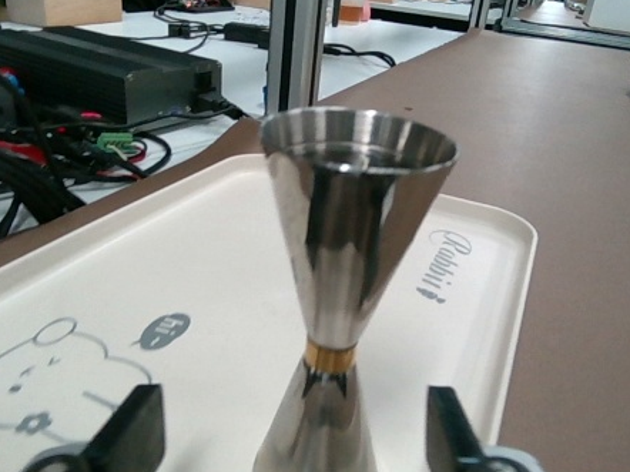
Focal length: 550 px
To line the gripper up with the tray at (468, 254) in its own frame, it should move 9 centimetres to the right and 3 centimetres up.
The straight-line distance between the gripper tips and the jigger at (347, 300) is 5 centimetres.
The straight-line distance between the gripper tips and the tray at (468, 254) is 20 centimetres.
